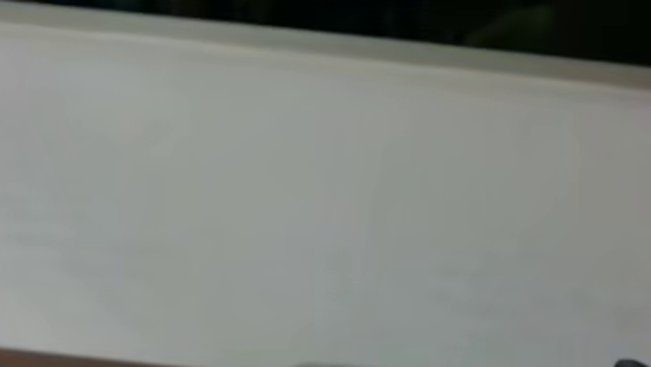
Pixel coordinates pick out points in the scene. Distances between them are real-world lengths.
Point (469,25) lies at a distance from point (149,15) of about 12.7 inches.
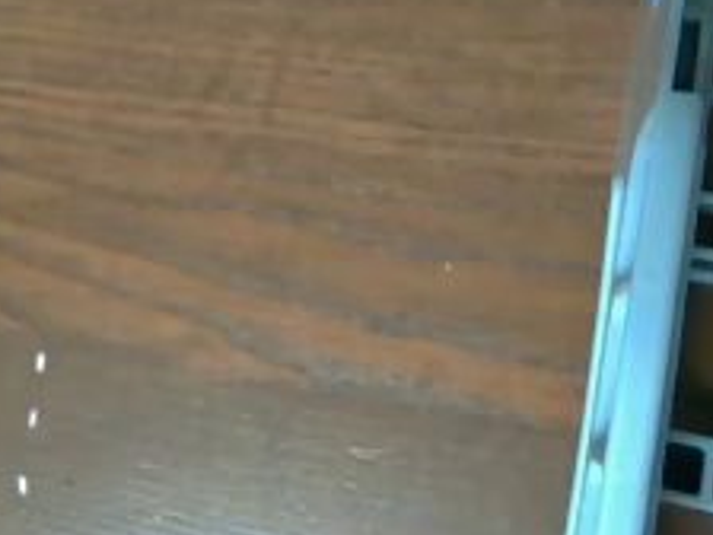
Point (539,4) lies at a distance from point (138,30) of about 5.6 inches.
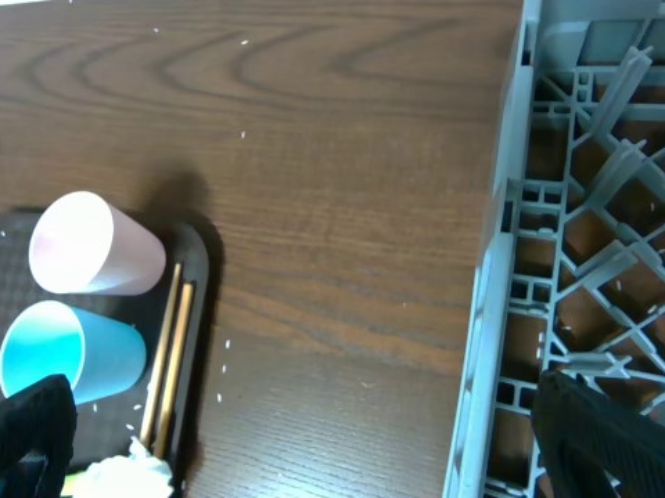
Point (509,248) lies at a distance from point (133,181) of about 13.8 inches.
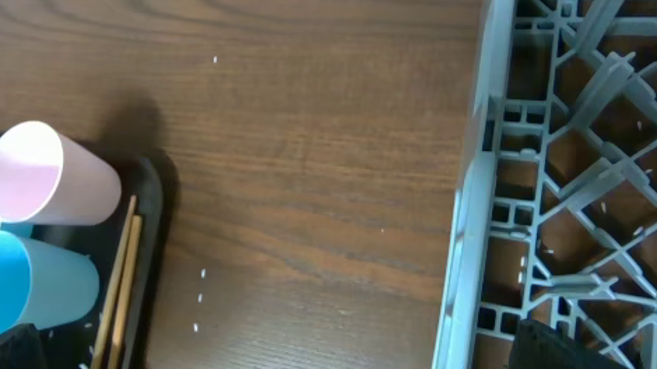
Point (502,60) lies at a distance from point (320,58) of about 6.7 inches.
